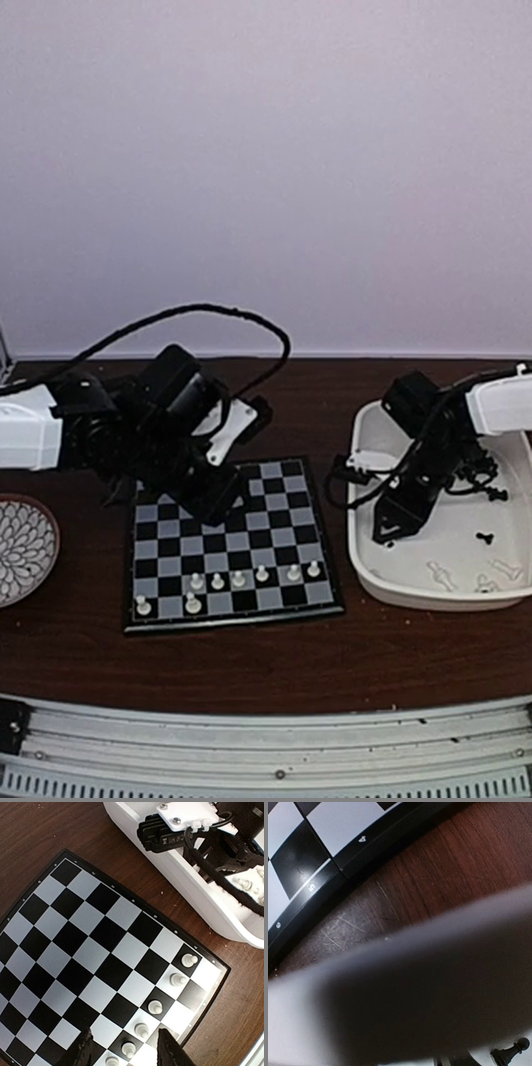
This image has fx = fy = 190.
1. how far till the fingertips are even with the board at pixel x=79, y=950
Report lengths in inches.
5.0 inches
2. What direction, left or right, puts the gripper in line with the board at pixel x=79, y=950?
left
